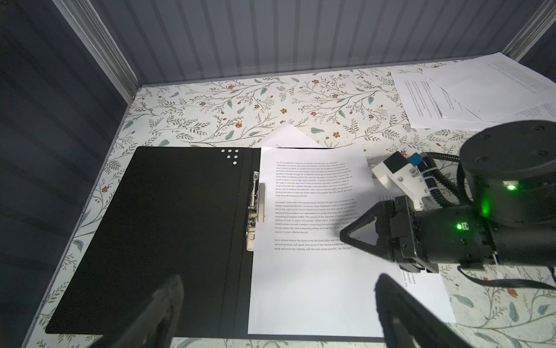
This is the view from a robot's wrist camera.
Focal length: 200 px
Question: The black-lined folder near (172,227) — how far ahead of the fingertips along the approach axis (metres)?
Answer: 0.201

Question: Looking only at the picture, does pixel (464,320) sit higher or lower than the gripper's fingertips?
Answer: Lower.

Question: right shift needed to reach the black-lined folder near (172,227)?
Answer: No.

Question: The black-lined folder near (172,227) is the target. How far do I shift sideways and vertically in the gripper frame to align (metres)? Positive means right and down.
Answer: [-0.178, 0.139]

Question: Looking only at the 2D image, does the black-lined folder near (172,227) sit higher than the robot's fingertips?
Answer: Yes.

